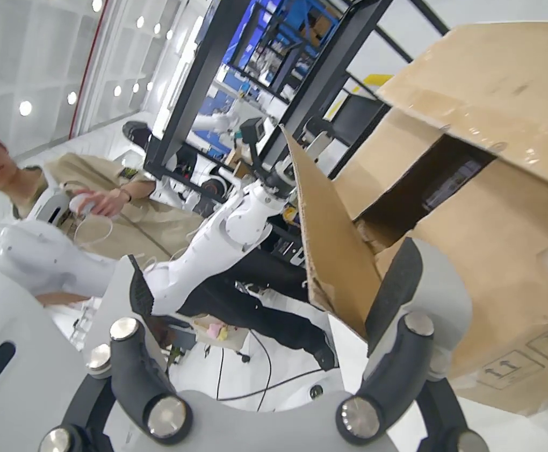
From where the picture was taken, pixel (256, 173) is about 50.7 centimetres away.
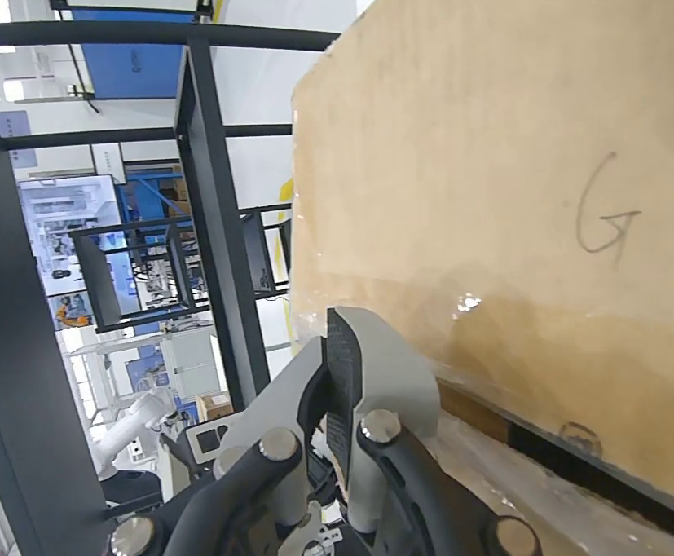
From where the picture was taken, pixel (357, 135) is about 15.4 centimetres away.
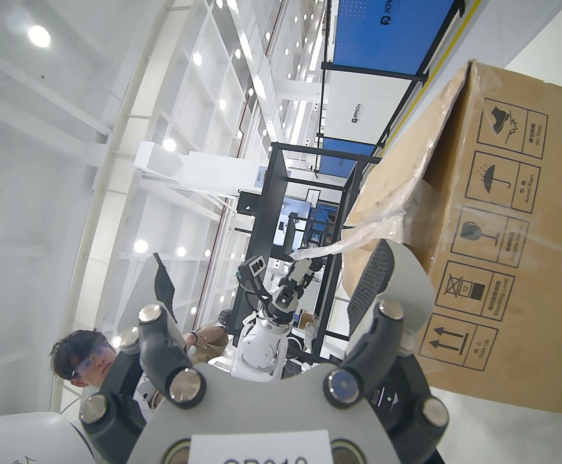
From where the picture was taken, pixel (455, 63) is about 155.2 centimetres away.
